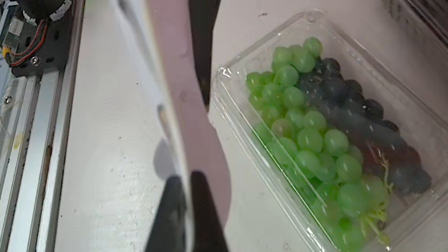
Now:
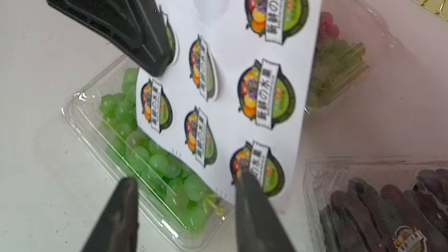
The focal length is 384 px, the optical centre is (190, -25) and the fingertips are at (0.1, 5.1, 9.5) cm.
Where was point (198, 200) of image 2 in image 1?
[354, 217]
